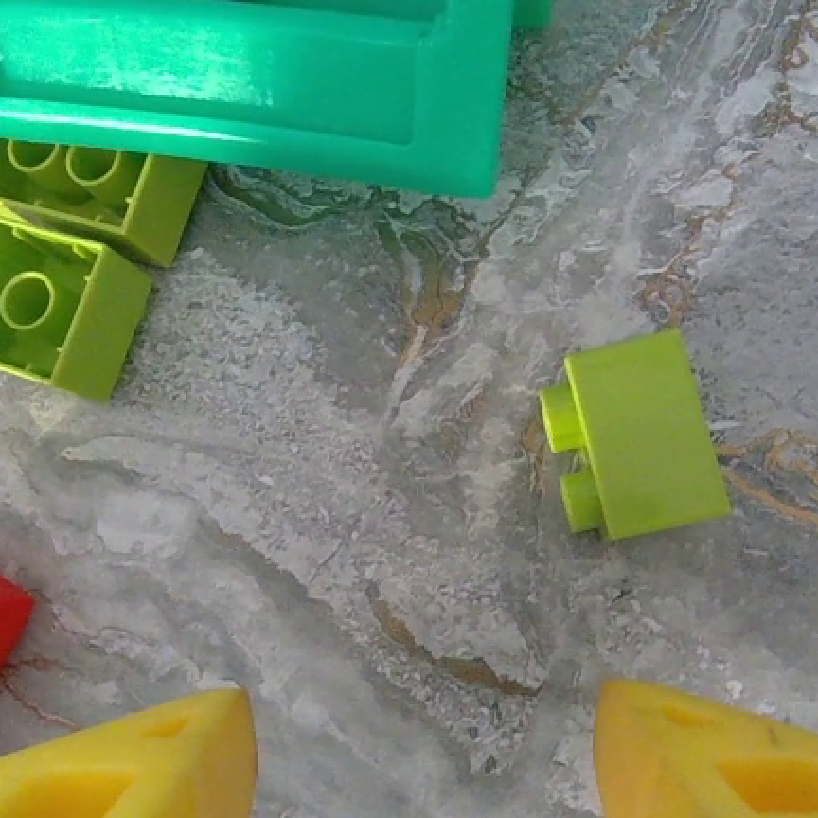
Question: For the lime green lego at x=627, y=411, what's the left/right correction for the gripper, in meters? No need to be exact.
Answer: 0.03 m right

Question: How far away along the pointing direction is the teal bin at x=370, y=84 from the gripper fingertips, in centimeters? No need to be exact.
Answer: 8 cm

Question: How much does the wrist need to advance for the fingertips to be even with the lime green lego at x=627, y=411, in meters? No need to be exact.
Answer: 0.04 m

